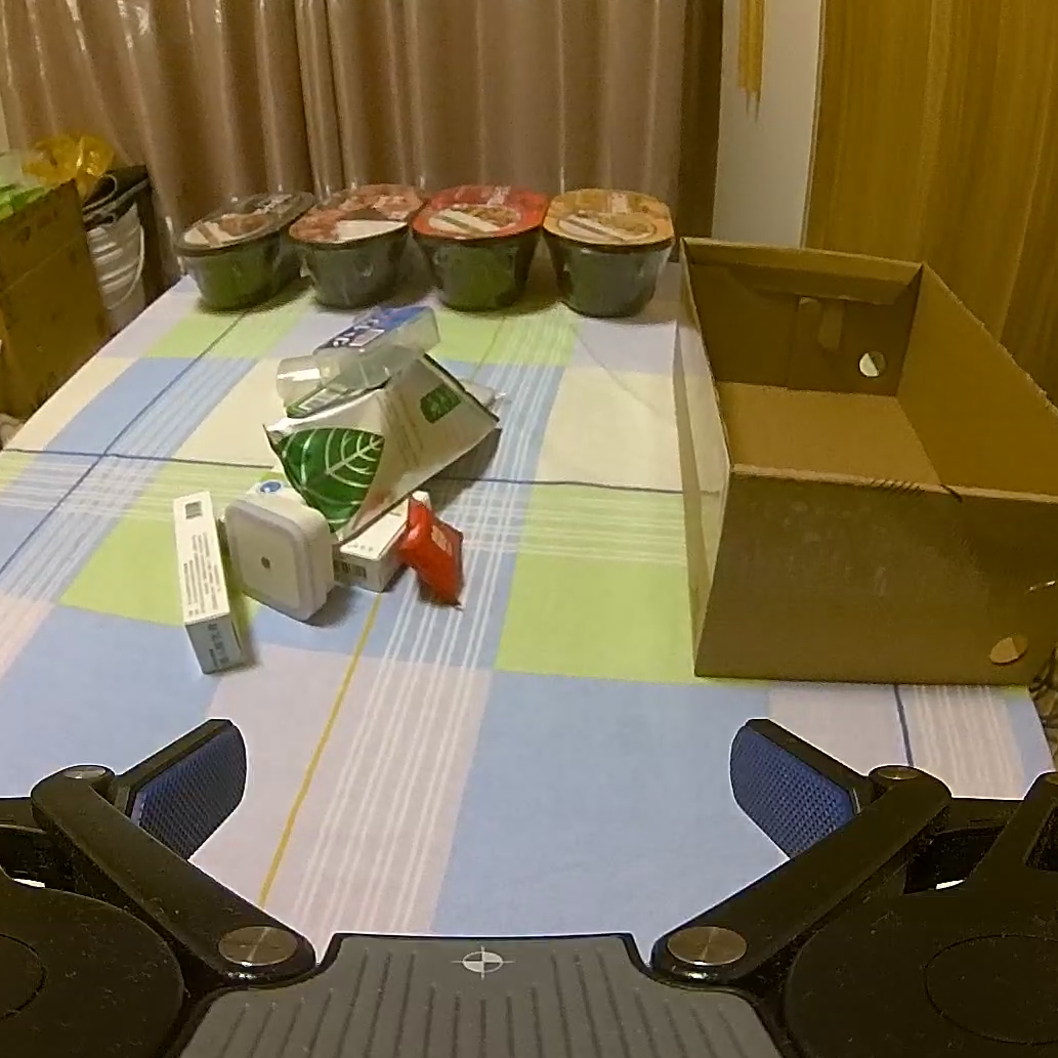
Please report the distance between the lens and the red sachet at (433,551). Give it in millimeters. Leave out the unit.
435
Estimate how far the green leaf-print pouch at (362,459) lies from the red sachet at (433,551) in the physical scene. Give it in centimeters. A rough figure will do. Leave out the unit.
7
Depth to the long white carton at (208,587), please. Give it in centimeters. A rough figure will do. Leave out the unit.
40
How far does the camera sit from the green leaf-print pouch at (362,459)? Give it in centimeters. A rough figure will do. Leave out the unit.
45
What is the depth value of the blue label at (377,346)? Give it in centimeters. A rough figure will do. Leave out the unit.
50
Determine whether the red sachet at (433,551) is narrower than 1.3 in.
no
